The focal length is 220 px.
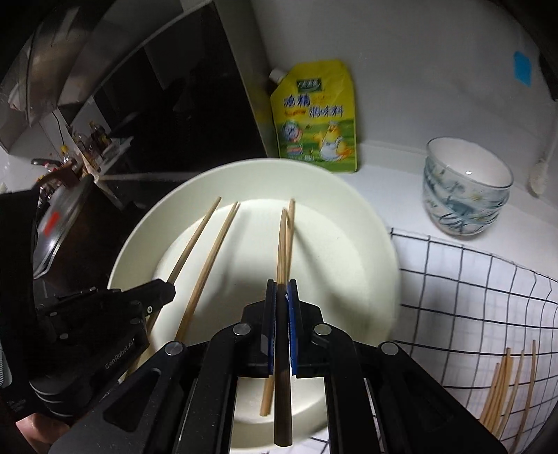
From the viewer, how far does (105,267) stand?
0.225 metres

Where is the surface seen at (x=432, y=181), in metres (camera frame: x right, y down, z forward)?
(0.167, -0.063, 0.186)

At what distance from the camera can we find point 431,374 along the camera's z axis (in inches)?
5.45

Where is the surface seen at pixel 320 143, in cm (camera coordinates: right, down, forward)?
(6.0, -14.2, 29.5)

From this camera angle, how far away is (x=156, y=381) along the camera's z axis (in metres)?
0.051

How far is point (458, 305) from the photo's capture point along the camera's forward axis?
6.52 inches

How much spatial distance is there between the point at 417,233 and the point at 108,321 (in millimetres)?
289

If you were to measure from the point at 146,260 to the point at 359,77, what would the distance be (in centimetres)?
37.7

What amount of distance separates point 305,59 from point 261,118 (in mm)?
113

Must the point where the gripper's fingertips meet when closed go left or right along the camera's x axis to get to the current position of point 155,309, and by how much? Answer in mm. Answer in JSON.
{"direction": "left", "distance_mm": 98}

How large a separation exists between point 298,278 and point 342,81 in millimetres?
261

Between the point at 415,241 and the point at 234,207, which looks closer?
the point at 415,241

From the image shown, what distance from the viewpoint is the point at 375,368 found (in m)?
0.062

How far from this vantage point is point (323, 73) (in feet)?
0.751

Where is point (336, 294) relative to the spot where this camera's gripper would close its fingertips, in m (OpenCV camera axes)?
(0.051, 0.015, 0.062)

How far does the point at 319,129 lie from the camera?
0.285 m

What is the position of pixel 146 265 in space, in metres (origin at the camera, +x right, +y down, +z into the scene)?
(-0.176, 0.036, 0.242)

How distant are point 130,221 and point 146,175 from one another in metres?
0.238

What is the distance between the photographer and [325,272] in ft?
0.676

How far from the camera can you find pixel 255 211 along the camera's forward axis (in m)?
0.272

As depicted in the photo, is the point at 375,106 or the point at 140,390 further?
the point at 375,106

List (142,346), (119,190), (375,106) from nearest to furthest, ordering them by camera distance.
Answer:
1. (142,346)
2. (375,106)
3. (119,190)

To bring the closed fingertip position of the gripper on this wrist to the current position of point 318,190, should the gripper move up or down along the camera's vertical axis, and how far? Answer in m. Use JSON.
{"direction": "up", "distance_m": 0.089}

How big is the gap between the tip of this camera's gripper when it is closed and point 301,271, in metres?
0.085

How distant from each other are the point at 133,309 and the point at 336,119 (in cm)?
31.9

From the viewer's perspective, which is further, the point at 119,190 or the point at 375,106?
the point at 119,190

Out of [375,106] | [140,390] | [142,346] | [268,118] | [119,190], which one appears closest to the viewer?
[140,390]
